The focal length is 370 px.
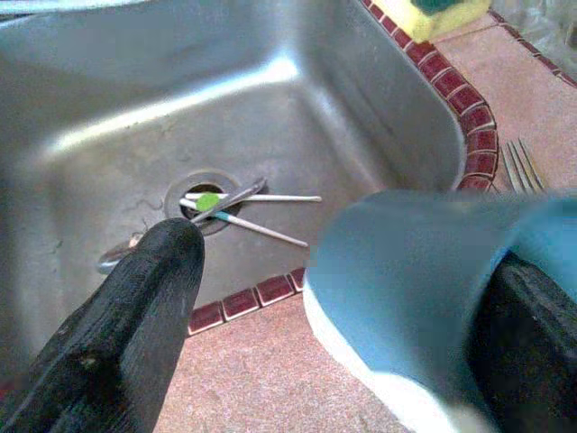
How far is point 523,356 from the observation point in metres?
0.07

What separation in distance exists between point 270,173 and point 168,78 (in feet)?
0.54

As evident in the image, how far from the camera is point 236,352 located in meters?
0.18

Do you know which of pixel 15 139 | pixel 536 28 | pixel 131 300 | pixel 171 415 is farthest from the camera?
pixel 536 28

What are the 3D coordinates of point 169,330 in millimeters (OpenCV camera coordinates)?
(-26, 25, 77)

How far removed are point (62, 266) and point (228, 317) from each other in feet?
0.86

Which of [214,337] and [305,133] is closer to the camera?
[214,337]

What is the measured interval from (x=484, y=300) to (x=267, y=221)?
325mm

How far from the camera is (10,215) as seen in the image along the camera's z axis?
362mm

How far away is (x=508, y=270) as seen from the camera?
0.07 metres

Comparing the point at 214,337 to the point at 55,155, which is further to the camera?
the point at 55,155

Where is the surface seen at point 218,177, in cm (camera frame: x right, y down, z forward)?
(-8.4, -4.4, 41.9)

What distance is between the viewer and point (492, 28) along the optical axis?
284 millimetres

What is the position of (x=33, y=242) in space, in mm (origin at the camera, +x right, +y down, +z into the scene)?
(-261, 28, 363)

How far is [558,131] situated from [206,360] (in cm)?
25.8

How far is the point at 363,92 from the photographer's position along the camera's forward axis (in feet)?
1.21

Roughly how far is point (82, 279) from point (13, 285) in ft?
0.18

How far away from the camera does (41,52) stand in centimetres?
34.3

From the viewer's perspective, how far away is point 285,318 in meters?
0.19

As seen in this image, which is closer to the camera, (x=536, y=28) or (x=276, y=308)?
(x=276, y=308)

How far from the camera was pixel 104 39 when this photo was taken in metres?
0.35

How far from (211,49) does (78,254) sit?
0.27 metres

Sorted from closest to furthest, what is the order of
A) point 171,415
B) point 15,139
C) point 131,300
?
point 131,300, point 171,415, point 15,139
